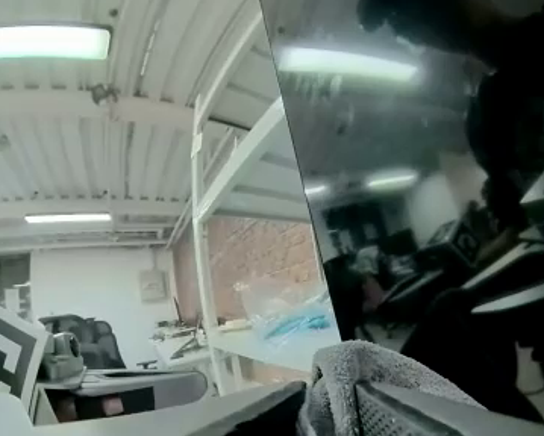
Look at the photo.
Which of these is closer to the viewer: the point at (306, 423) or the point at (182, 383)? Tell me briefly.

The point at (306, 423) is in front.

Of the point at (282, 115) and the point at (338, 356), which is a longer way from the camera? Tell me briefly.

The point at (282, 115) is the more distant one.

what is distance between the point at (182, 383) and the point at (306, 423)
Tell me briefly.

Looks like 0.133m.

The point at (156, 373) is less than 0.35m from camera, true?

Yes.

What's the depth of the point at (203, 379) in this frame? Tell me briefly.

Its depth is about 0.176m.

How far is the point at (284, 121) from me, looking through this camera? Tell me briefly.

0.426m from the camera.

